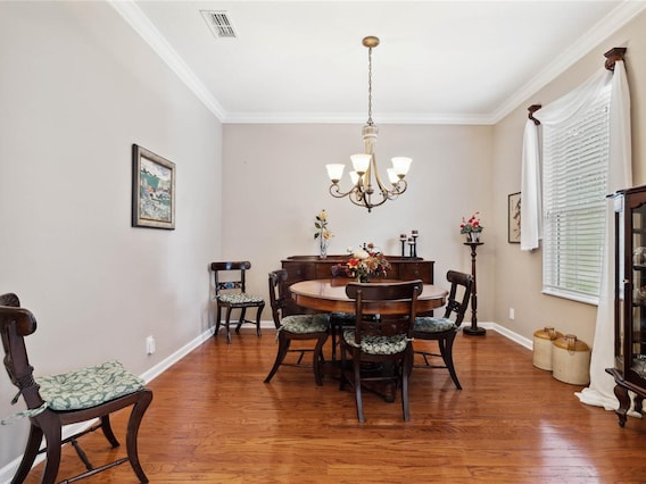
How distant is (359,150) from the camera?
471 cm

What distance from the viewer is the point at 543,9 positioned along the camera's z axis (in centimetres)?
249

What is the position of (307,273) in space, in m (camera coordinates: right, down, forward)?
(-0.18, 0.38, 4.29)

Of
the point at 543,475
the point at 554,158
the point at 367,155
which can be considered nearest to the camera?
the point at 543,475

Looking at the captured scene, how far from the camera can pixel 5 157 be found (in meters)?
1.70

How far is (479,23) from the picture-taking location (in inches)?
105

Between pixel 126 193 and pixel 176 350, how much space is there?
163cm

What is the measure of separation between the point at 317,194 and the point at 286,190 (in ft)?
1.41

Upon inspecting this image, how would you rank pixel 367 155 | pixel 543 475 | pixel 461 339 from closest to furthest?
pixel 543 475 < pixel 367 155 < pixel 461 339

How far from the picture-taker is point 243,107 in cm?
445

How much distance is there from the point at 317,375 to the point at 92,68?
2651mm

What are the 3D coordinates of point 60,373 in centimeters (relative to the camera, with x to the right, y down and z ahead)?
(-147, 74, 203)

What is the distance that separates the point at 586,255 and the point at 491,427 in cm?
182

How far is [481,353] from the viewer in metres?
3.63

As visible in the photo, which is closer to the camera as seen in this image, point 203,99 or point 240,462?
point 240,462

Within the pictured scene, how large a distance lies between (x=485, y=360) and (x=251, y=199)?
11.0 ft

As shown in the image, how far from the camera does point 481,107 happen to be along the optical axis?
4.32 meters

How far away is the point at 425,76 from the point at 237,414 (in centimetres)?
344

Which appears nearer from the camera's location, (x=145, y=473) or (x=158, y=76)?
(x=145, y=473)

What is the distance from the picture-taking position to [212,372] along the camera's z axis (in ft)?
10.3

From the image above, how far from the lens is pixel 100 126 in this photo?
2.35 m

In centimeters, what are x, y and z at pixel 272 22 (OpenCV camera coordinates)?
(-38, -167, 269)
